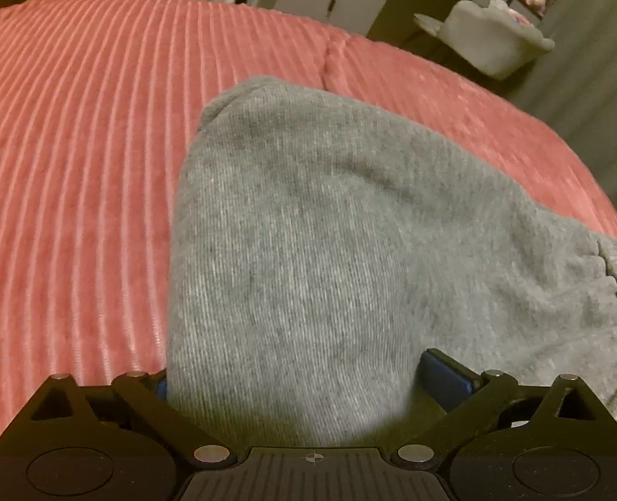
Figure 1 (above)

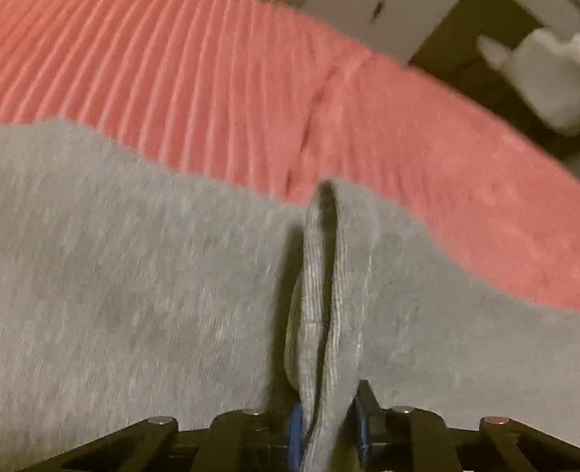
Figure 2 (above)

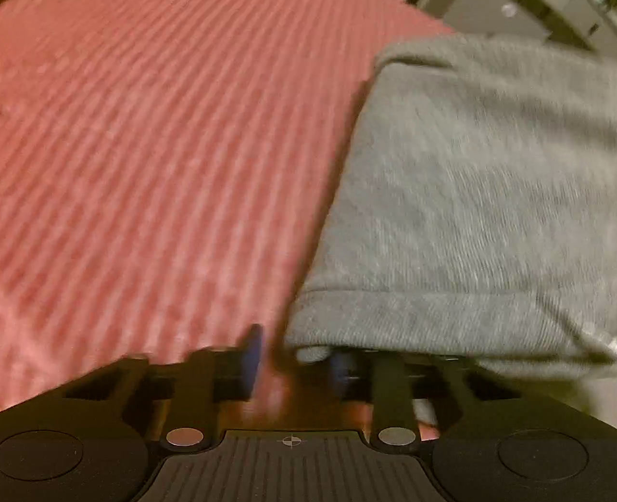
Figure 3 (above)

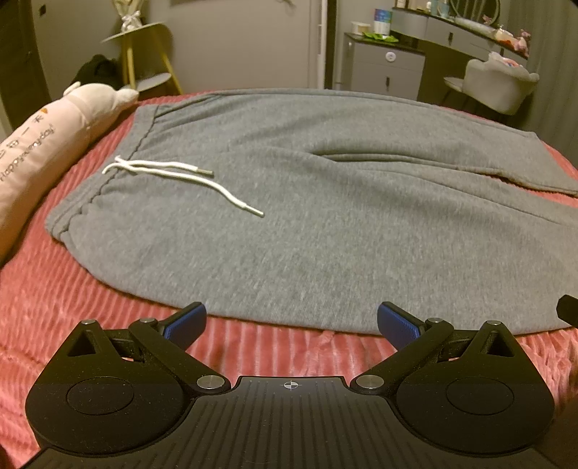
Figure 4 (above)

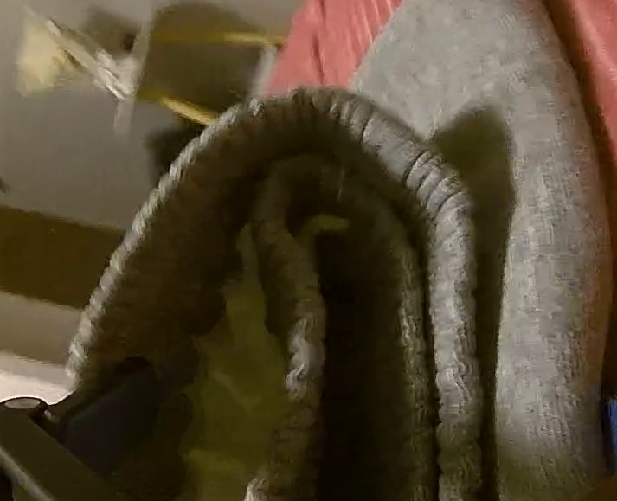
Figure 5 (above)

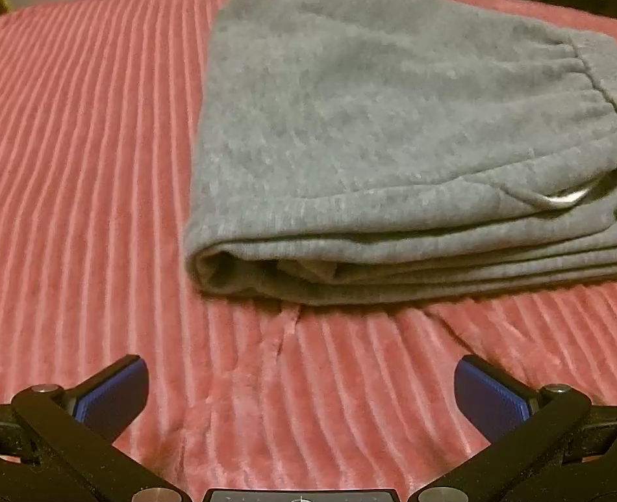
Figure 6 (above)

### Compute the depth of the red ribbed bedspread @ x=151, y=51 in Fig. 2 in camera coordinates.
262 millimeters

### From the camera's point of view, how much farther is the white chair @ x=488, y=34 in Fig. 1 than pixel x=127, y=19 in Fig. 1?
760 millimeters

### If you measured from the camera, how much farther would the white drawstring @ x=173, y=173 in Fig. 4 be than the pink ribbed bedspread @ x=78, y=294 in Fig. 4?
108 millimeters

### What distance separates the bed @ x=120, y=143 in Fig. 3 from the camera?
210 millimeters

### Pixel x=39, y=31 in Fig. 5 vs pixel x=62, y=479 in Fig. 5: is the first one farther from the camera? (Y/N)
Y

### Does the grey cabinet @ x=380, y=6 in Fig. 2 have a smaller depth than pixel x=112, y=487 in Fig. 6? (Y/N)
N

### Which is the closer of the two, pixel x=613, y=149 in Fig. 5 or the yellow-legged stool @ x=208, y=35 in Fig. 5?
Pixel x=613, y=149 in Fig. 5

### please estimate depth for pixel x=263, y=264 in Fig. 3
206 millimeters

